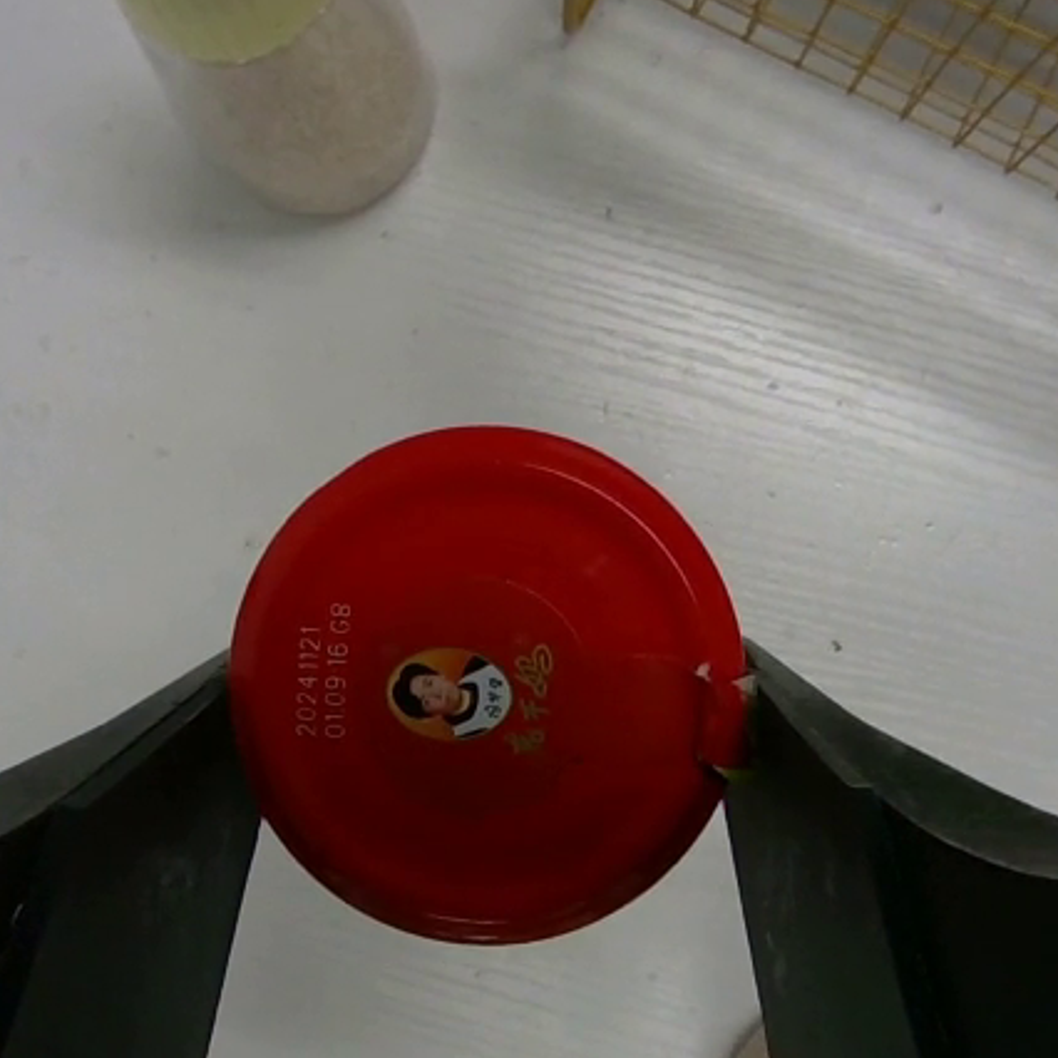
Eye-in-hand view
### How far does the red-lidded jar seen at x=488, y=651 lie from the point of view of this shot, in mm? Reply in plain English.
The z-distance from the camera to the red-lidded jar seen at x=488, y=651 is 123mm.

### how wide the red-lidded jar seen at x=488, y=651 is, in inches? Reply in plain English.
A grasp on the red-lidded jar seen at x=488, y=651 requires a jaw opening of about 2.5in.

